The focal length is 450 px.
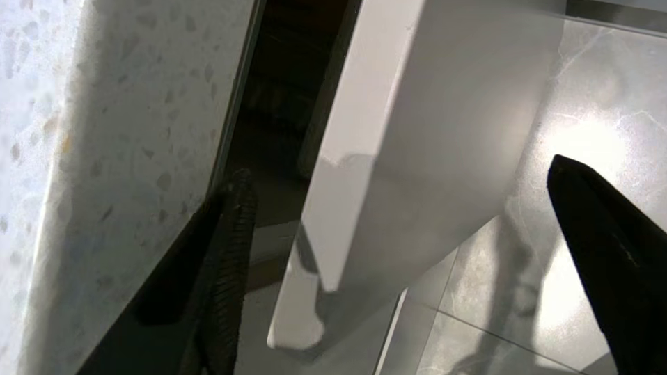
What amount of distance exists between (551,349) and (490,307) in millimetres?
137

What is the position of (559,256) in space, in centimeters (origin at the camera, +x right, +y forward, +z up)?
(42.1, 81.2, -12.9)

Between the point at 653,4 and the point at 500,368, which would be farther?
the point at 500,368

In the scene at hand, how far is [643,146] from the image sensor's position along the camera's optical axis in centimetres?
75.7

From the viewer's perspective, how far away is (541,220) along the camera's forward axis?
82.8cm

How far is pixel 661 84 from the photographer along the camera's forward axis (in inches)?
29.10

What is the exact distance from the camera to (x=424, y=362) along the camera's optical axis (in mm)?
954

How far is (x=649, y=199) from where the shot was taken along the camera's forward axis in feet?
2.473

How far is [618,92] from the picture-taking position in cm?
77.0

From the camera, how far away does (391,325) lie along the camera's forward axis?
1.931 ft

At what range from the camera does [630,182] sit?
0.766 metres

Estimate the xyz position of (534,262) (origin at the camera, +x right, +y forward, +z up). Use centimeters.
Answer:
(38.4, 83.7, -14.4)

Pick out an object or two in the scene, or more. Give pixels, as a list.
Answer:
- pull-out dish rack (408, 120)

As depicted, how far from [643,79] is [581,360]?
1.722 ft

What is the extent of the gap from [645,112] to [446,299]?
1.668 feet

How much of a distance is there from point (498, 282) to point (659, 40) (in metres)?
0.515
